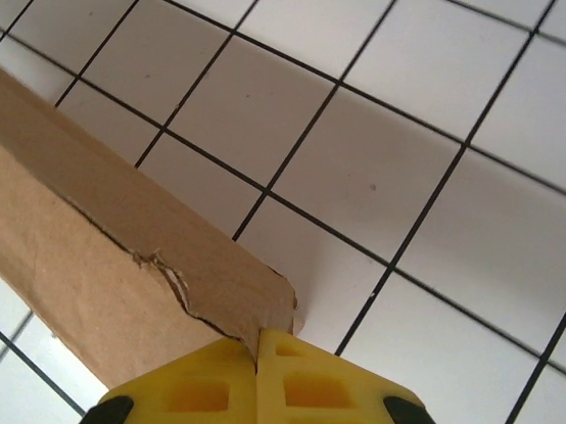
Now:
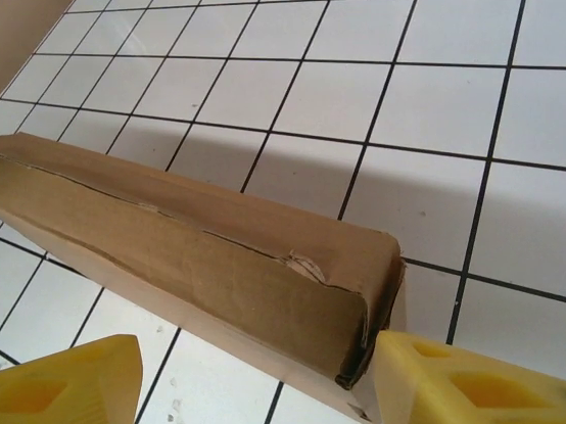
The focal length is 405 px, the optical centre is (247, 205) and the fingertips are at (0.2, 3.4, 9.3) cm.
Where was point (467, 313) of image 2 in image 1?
[378, 307]
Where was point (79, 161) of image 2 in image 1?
out of view
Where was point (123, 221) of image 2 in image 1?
out of view
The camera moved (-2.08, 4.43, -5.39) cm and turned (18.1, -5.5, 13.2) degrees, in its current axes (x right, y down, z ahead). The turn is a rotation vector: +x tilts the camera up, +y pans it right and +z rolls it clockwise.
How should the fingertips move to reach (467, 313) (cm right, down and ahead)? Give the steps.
Match in image 1: (378, 307)
Lens distortion: small
Corrected for the turn = (378, 307) rotated by (-18.1, 5.5, -13.2) degrees = (484, 421)
Disparity in y = 421 − 313 = 108 px
Pixels from centre = 421 − 205 = 216 px
Depth = (focal length × move down − pixels from centre × move ahead) ÷ disparity = (405 × 4.43 − 216 × (-5.39)) ÷ 108 = (1794.15 − (-1164.24)) ÷ 108 = 2958.39 ÷ 108 = 27.4 cm
Right of the camera ≈ 15.1 cm
Down from the camera ≈ 7.3 cm
Offset = (right, down, depth) − fingertips = (15.1, 7.3, 27.4) − (0.2, 3.4, 9.3) = (14.9, 3.9, 18.1) cm
Between the fingers? no
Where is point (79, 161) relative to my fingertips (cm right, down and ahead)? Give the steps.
Match in image 1: out of view, so can't triangulate
Depth by eye ≈ 23.8 cm
Right of the camera = (x − centre x) × depth ÷ focal length = (79 − 247) × 23.8 ÷ 405 = -9.9 cm
Down from the camera = (y − centre y) × depth ÷ focal length = (161 − 205) × 23.8 ÷ 405 = -2.6 cm
Offset = (right, down, depth) − fingertips = (-9.9, -2.6, 23.8) − (0.2, 3.4, 9.3) = (-10.1, -6.0, 14.5) cm
Between the fingers? no
